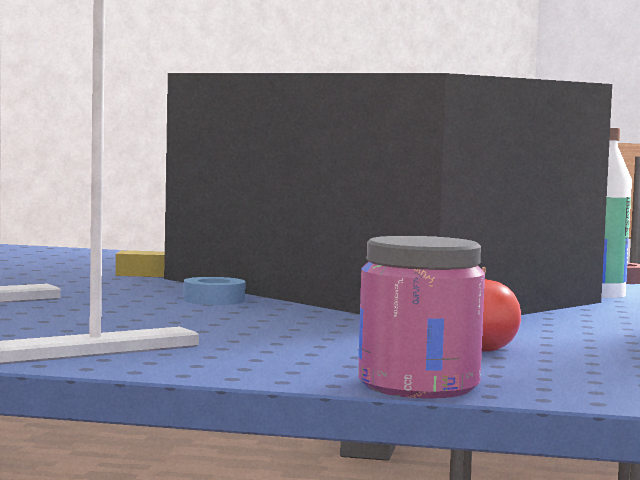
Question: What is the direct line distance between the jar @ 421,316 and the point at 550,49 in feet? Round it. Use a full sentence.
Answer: The actual distance between the jar @ 421,316 and the point at 550,49 is close to 17 ft.

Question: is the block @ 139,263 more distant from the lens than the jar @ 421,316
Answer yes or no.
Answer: Yes

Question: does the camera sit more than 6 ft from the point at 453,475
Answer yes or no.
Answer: Yes

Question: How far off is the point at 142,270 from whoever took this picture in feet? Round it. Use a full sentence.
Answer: From the viewpoint of this photo, the point at 142,270 is 5 ft away.

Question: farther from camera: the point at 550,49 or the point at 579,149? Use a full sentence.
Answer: Ranking the point at 550,49 and the point at 579,149 by depth, the farther comes out as the point at 550,49.

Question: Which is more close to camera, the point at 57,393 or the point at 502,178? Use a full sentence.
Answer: Of the point at 57,393 and the point at 502,178, the lower depth value goes to the point at 57,393.

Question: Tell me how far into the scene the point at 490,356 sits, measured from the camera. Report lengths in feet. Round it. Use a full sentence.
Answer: The camera sees the point at 490,356 at a depth of 3 ft.

